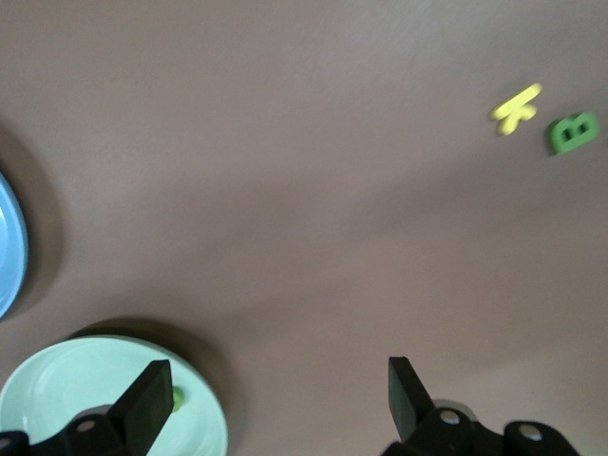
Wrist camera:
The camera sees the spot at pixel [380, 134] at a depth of 28 cm.
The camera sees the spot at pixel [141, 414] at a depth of 12 cm.
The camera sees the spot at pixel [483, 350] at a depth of 34 cm.
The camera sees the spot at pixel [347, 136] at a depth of 28 cm.
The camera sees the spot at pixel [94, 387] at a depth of 33 cm.
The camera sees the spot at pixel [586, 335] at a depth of 34 cm.
